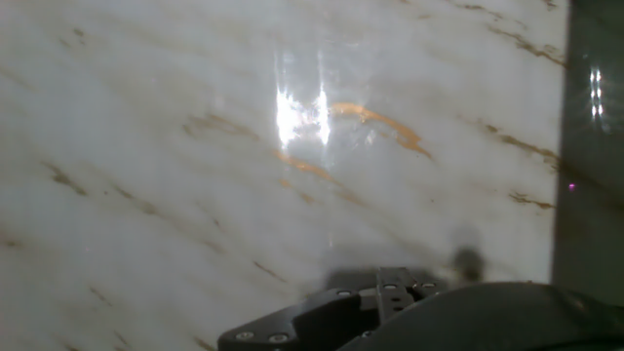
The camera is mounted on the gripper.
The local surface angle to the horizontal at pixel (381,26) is 0°.
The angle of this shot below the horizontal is 88°.
